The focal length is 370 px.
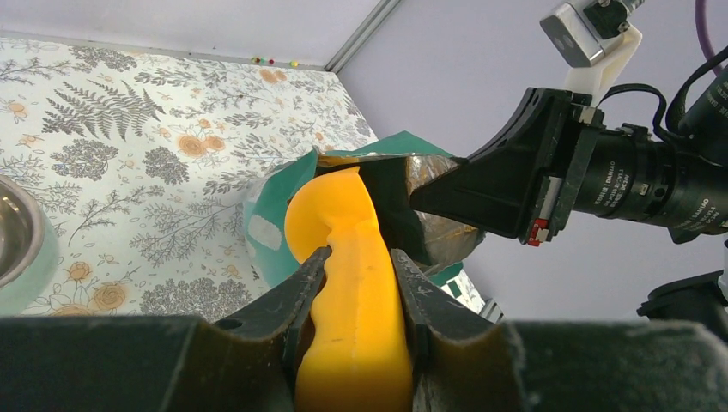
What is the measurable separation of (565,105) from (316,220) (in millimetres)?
168

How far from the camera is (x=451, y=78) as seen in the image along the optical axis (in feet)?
2.792

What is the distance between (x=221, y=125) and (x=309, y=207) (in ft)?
1.654

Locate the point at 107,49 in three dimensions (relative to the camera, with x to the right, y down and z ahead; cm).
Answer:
(-38.1, -23.7, 53.9)

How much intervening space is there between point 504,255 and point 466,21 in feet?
1.771

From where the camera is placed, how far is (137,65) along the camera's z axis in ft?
1.842

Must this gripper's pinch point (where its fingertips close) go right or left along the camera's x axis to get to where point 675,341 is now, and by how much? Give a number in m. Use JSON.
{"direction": "right", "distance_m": 0.030}

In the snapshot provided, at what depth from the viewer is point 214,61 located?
0.685 m

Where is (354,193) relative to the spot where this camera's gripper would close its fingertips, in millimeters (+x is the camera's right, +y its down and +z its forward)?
(-3, -27, 30)

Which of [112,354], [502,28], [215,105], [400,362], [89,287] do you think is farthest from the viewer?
[502,28]

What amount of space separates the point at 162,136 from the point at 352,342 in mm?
552

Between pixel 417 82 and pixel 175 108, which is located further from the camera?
pixel 417 82

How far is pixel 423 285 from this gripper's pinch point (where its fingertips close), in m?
0.051

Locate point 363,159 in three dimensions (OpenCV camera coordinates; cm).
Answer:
(-0.2, -3.6, 26.0)

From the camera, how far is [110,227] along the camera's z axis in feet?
1.374

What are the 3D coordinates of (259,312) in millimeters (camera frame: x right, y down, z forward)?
(-24, 23, 82)

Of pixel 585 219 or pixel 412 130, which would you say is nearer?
pixel 585 219

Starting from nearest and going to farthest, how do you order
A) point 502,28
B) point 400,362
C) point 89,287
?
point 400,362 → point 89,287 → point 502,28

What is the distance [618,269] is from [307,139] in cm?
69.9

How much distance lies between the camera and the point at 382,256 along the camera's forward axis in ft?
0.407

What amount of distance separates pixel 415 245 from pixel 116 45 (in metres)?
0.567

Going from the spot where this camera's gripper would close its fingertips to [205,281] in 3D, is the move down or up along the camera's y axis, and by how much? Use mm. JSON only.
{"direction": "down", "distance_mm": 72}

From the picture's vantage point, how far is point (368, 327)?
8.2 cm

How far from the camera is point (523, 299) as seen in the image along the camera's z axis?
88.7 cm

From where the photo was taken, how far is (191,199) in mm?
505

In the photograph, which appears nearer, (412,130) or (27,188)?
(27,188)

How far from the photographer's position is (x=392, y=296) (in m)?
0.098
